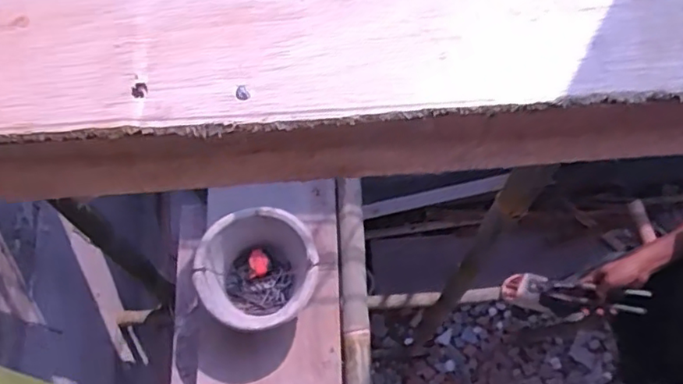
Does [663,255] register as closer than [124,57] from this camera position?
No

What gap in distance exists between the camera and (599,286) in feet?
3.775

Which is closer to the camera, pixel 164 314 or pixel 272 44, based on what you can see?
pixel 272 44

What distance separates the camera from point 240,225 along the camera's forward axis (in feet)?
4.274

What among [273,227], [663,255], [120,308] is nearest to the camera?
[663,255]

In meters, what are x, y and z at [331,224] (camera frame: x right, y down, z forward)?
(-0.024, 0.079, 1.446)

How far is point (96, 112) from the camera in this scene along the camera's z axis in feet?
0.703

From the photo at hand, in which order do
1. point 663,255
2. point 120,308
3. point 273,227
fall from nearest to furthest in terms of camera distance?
point 663,255 → point 273,227 → point 120,308

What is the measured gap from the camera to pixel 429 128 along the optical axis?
0.229m

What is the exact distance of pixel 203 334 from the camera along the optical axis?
1447mm

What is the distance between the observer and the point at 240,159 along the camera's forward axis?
24.5 cm

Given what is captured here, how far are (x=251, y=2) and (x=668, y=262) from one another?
44.96 inches

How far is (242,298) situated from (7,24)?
118.8 cm

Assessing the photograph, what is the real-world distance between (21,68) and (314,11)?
0.370 feet

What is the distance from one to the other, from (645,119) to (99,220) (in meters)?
1.438

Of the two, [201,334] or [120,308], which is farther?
[120,308]

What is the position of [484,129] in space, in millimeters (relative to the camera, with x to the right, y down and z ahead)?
(56, -25, 234)

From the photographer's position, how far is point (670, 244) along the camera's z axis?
3.667ft

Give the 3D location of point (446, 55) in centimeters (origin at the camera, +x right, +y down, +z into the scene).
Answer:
(4.0, -5.2, 22.7)

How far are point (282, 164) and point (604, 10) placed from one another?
0.142 metres

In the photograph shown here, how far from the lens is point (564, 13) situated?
231 millimetres

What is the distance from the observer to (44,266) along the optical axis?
163.7 cm

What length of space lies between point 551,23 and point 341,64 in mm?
83
